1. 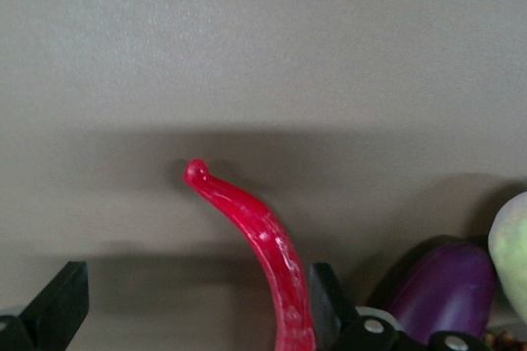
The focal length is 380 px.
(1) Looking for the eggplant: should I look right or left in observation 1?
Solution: Right.
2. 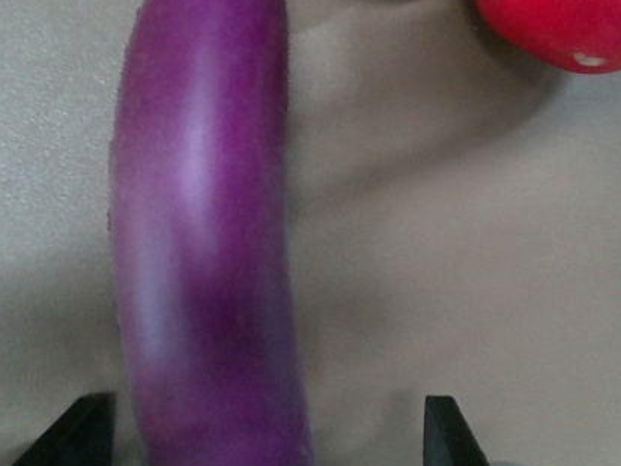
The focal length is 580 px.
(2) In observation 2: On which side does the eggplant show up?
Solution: Left.
